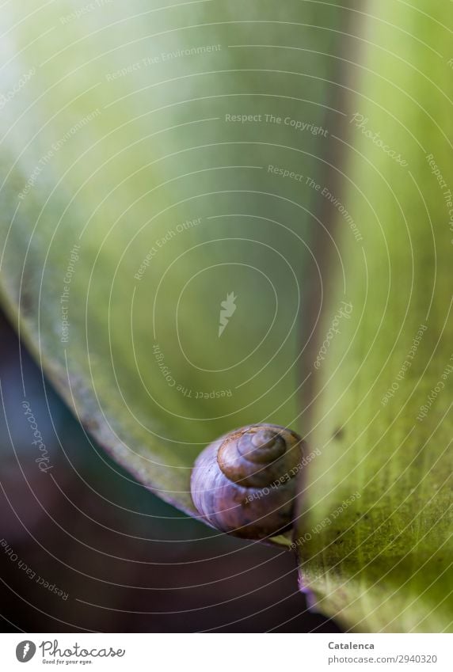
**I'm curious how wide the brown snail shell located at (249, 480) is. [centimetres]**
The brown snail shell located at (249, 480) is roughly 1.9 centimetres across.

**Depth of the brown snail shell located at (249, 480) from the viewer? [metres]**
In camera coordinates, the brown snail shell located at (249, 480) has a depth of 0.126 metres.

